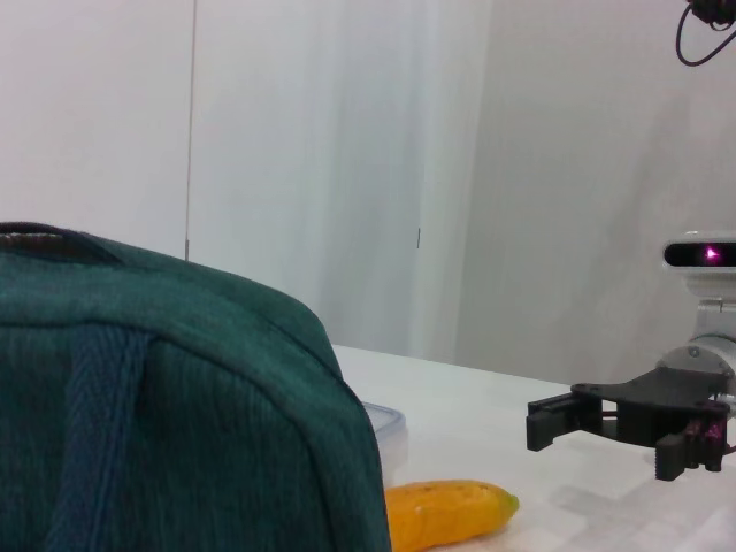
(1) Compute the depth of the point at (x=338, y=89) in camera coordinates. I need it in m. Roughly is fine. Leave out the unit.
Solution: 1.0
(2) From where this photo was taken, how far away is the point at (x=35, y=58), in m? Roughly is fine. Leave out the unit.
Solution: 0.6
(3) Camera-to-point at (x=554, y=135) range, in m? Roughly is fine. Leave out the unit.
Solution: 1.5
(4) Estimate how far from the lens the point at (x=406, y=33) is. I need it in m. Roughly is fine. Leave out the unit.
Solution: 1.2
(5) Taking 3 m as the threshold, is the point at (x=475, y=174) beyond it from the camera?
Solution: no
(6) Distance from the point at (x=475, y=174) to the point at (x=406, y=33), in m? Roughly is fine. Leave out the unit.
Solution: 0.5
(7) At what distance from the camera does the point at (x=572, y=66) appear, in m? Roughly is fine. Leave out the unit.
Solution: 1.5
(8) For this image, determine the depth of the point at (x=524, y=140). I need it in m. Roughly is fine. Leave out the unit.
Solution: 1.5
